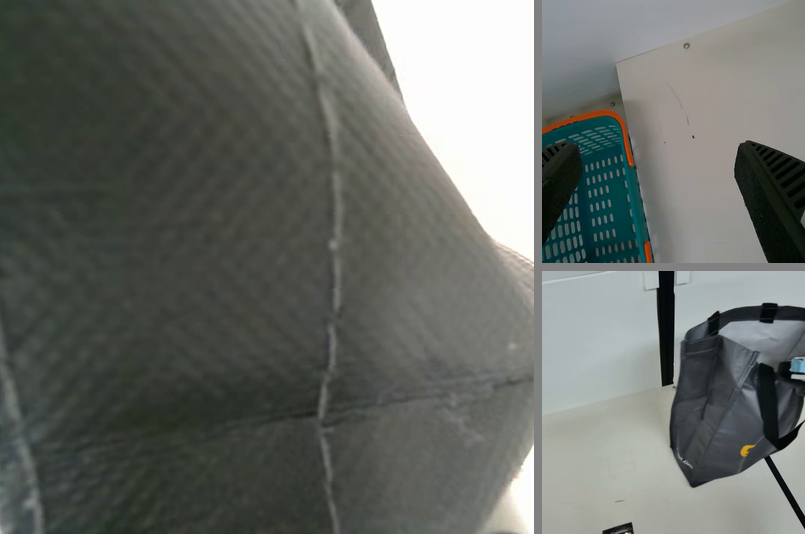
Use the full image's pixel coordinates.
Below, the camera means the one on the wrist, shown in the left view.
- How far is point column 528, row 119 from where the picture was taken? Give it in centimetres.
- Depth: 41.7 centimetres.
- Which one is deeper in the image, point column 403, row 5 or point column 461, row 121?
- My answer is point column 461, row 121.
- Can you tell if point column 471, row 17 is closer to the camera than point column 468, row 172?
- Yes
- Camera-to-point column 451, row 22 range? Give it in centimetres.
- 35.7 centimetres or so.
